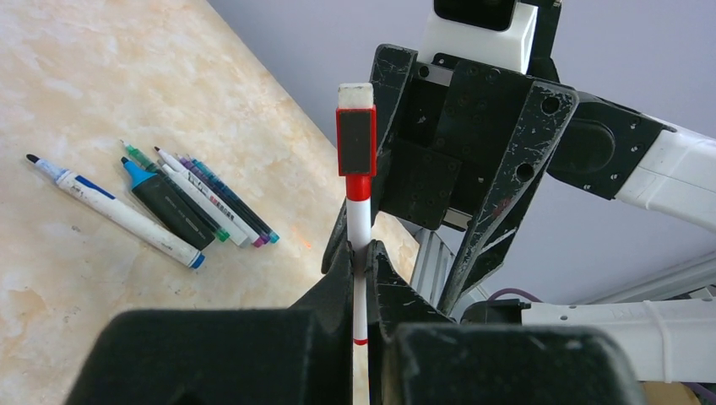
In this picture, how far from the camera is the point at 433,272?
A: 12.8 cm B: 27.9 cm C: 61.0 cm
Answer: C
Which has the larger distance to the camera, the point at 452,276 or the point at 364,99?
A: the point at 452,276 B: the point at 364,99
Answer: A
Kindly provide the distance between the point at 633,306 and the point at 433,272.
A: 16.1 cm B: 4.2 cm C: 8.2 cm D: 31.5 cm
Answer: D
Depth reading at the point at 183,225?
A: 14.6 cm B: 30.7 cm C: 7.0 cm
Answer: B
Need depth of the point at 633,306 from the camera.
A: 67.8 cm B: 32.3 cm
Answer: B
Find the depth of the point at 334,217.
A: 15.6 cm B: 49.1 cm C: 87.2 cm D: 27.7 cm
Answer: B
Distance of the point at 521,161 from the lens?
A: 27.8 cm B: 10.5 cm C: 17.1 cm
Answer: C
